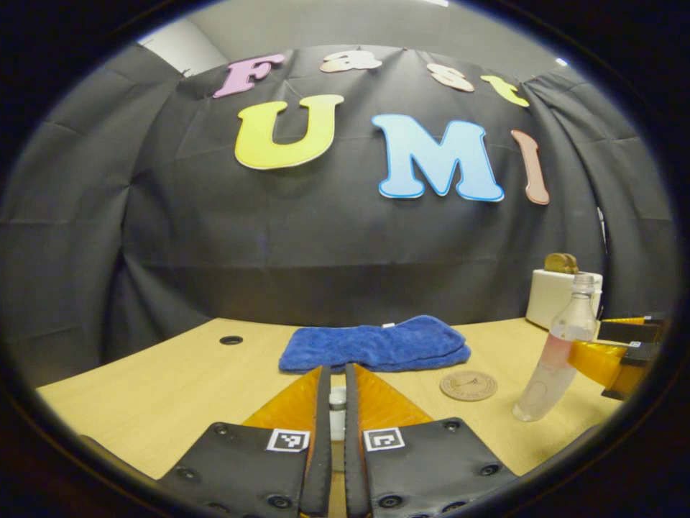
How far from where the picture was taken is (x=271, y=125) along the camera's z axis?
1.922ft

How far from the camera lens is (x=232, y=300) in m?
0.603

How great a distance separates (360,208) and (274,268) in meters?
0.286

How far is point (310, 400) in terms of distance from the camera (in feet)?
0.300

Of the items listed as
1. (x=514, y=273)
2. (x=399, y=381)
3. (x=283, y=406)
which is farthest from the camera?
(x=514, y=273)

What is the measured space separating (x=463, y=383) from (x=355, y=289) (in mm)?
376

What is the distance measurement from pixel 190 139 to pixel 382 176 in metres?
0.682

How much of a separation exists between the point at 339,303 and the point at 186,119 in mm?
978

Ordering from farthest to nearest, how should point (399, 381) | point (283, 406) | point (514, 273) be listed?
point (514, 273)
point (399, 381)
point (283, 406)

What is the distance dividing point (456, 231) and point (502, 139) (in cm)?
44.9

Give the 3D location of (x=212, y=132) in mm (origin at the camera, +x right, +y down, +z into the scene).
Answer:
(-446, -498, 579)

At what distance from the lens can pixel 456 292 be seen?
22.99 inches

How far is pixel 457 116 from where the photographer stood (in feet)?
1.891

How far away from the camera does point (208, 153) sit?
57.0 centimetres

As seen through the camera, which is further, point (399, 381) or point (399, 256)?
point (399, 256)

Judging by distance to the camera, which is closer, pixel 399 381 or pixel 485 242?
pixel 399 381

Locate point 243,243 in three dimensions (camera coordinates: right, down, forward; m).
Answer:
(-0.273, -0.048, 0.575)

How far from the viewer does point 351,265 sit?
581 millimetres

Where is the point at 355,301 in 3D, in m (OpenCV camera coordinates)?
(0.028, 0.125, 0.592)

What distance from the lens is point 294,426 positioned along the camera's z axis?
2.67 inches

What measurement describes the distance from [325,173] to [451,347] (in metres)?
0.559

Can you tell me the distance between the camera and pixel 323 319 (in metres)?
0.597

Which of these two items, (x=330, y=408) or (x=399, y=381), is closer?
(x=330, y=408)
